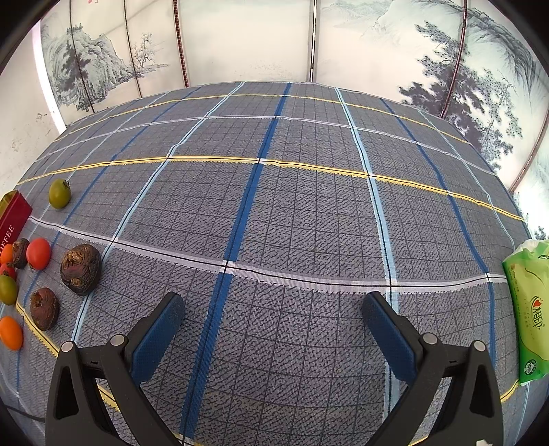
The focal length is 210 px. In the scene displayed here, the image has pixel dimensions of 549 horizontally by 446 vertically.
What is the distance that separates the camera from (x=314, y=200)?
160mm

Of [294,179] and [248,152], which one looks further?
[248,152]

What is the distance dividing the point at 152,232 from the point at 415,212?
0.714 ft

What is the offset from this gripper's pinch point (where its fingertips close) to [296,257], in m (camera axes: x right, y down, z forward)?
(0.013, -0.022, 0.001)

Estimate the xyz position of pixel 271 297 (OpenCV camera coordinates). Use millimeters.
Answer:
(-1, 36, 115)

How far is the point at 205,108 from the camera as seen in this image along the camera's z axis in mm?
291

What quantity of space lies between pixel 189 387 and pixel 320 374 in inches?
2.71

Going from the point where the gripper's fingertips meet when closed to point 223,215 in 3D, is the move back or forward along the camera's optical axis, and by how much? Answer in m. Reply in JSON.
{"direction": "forward", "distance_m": 0.022}

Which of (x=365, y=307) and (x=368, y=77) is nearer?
(x=365, y=307)

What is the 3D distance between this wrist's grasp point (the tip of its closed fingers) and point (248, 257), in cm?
2.7

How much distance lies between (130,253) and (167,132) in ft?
0.649

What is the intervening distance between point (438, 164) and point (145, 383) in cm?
36.6

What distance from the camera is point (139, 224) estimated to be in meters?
0.148

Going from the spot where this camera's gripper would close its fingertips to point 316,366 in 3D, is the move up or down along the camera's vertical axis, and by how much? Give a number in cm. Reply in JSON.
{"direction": "down", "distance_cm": 3.2}

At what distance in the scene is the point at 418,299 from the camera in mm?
109

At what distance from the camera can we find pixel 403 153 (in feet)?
0.698

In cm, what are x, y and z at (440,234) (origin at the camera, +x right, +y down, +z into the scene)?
(14.4, 0.1, 14.0)

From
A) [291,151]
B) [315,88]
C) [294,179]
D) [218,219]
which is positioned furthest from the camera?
[315,88]

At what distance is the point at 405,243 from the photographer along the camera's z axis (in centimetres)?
13.6

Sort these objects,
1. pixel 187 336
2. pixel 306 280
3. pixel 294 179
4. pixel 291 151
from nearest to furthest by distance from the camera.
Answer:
pixel 187 336 < pixel 306 280 < pixel 294 179 < pixel 291 151

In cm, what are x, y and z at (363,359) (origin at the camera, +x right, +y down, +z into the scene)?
(4.8, 6.7, 9.1)

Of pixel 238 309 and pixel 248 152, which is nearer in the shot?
pixel 238 309

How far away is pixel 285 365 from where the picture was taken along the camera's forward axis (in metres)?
0.092

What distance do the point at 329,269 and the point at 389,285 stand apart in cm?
4.2

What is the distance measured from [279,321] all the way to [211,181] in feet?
0.420

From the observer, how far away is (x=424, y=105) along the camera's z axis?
483 millimetres

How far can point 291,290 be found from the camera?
117mm
